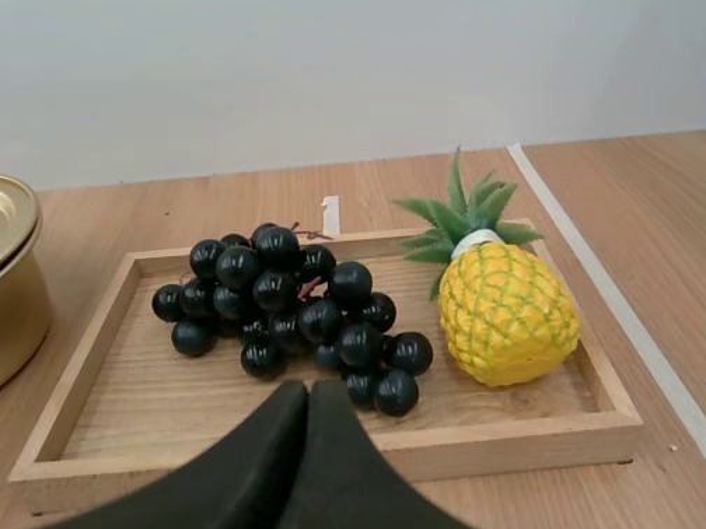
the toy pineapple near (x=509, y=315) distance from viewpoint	8.9 inches
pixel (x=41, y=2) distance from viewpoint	15.6 inches
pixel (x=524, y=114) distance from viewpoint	18.1 inches
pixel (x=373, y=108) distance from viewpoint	17.8 inches
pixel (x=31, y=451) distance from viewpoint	9.3 inches
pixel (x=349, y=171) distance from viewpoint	18.4 inches
